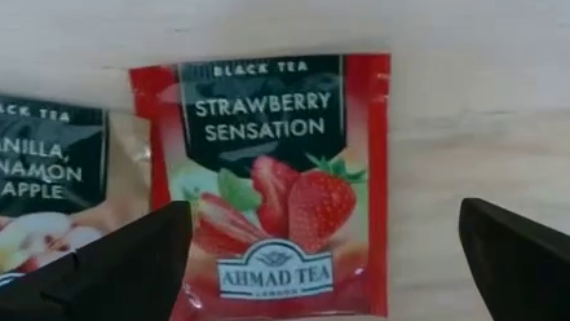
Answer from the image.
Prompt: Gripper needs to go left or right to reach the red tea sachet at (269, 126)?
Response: Should be left.

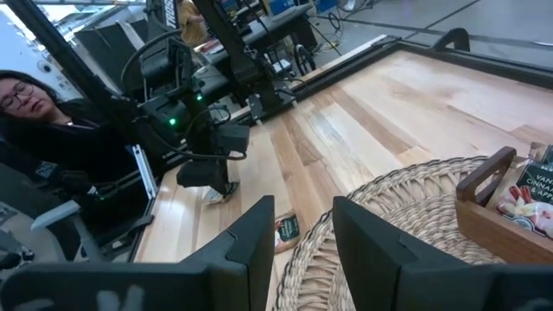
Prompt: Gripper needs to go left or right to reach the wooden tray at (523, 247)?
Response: Should be right.

